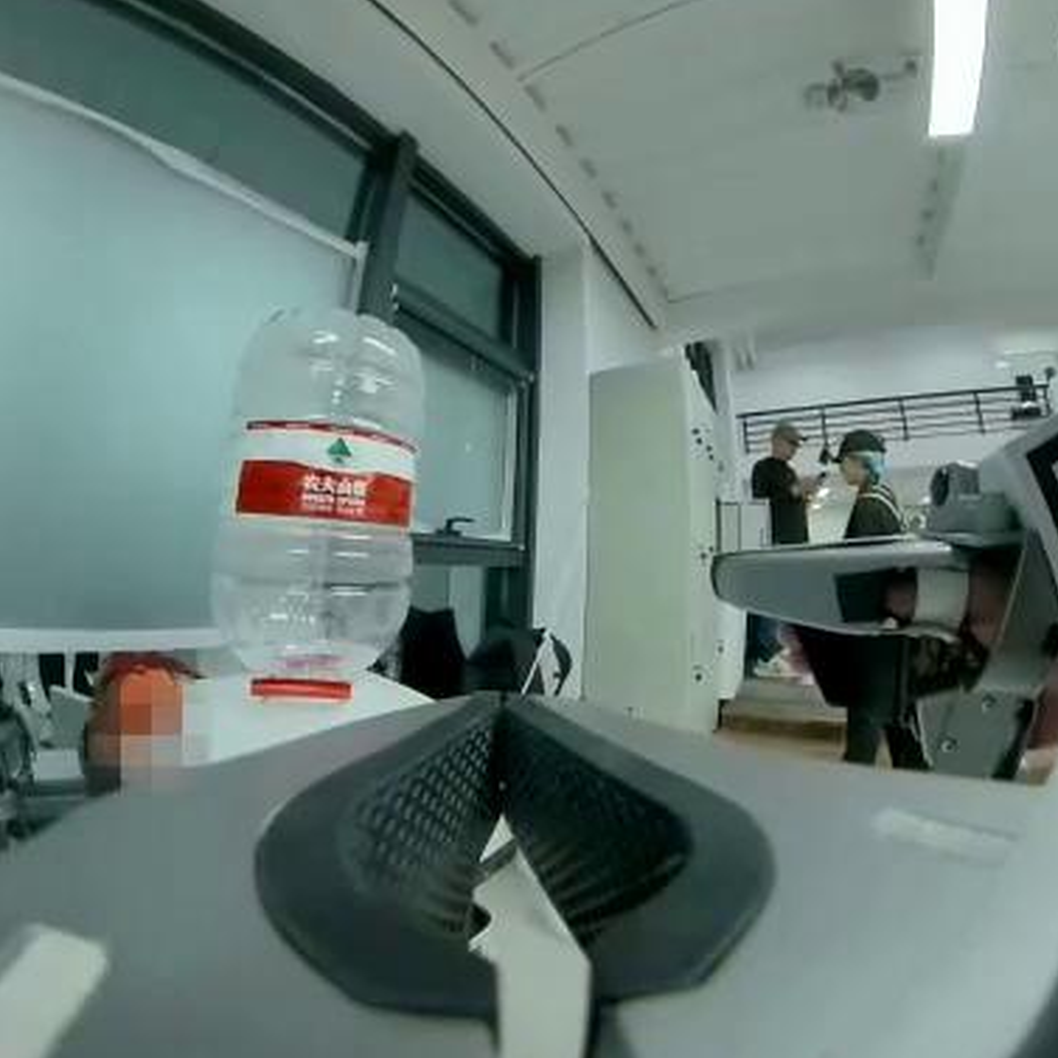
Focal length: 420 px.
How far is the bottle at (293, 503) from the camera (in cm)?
45.0
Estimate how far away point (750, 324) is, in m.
2.450
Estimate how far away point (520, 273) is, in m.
2.035
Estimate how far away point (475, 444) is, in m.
1.697
